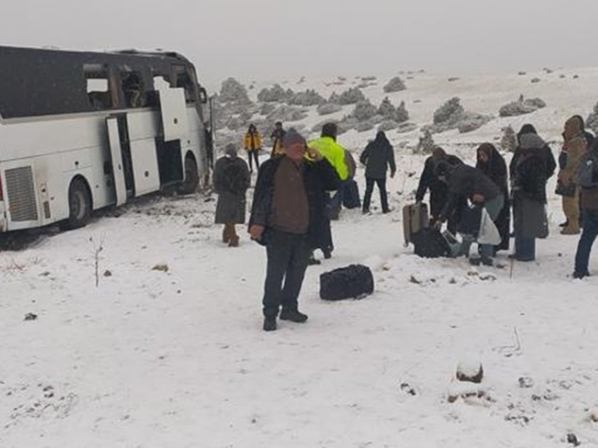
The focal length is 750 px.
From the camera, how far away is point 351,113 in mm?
39089

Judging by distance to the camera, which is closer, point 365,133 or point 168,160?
point 168,160

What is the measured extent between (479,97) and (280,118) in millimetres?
10994

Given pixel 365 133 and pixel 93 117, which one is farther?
pixel 365 133

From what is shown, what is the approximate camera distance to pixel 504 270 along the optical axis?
10.2 meters

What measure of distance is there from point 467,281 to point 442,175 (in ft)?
5.95

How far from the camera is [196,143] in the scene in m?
19.7

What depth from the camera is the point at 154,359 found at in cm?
671

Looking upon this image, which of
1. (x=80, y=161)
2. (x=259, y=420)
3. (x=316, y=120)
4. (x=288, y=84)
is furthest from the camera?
(x=288, y=84)

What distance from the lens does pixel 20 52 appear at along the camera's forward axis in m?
12.5

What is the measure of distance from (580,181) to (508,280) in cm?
150

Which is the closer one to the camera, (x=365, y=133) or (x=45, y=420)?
(x=45, y=420)

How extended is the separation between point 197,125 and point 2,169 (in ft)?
28.0

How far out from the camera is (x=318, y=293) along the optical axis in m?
9.06

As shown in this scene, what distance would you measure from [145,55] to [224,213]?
699 centimetres

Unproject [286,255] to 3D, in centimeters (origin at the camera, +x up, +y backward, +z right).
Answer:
(-30, -722, -12)

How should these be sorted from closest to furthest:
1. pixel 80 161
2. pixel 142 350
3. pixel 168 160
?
pixel 142 350 → pixel 80 161 → pixel 168 160

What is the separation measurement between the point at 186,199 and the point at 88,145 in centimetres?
437

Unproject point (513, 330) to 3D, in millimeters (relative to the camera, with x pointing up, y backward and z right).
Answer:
(-1067, -7564, 2140)

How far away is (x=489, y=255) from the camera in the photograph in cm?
1036

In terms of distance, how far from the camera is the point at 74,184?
557 inches

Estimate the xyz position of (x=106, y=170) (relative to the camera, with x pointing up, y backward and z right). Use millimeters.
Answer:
(1122, -15341, -4007)

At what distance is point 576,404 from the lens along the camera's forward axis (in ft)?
19.5
